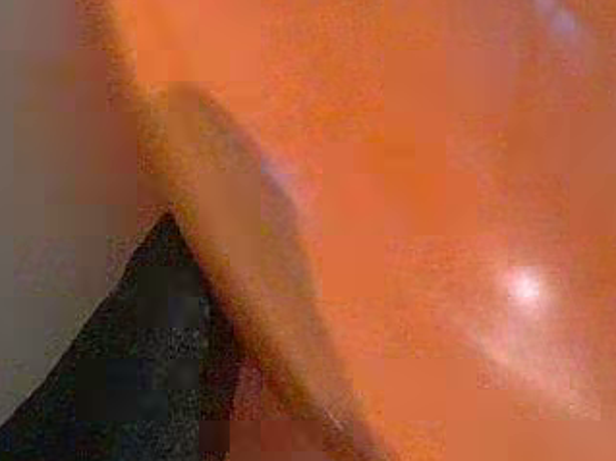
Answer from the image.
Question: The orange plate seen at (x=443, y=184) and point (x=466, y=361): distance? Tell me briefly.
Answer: ~40 millimeters

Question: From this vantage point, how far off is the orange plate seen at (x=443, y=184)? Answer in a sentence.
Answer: It's 160 millimeters away.

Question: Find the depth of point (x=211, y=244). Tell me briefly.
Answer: Somewhere near 82 millimeters.

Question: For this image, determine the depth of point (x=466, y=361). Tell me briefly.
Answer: Around 137 millimeters.

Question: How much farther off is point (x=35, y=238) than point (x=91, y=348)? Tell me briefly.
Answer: About 29 millimeters further away.

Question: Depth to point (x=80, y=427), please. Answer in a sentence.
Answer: The depth is 65 millimeters.

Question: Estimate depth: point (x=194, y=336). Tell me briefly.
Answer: About 75 millimeters from the camera.

